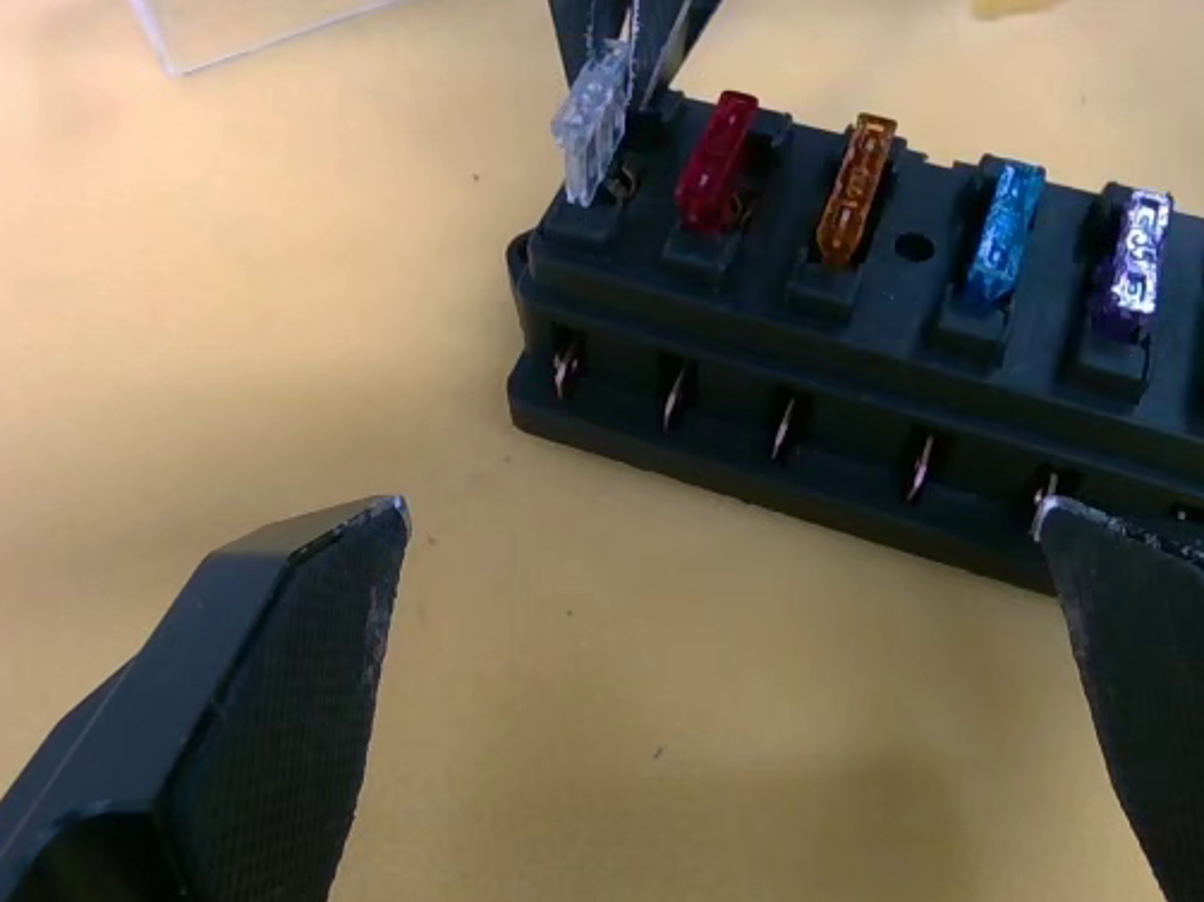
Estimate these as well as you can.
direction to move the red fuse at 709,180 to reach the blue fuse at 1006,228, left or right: right
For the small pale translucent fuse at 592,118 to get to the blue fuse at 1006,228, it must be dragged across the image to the right.
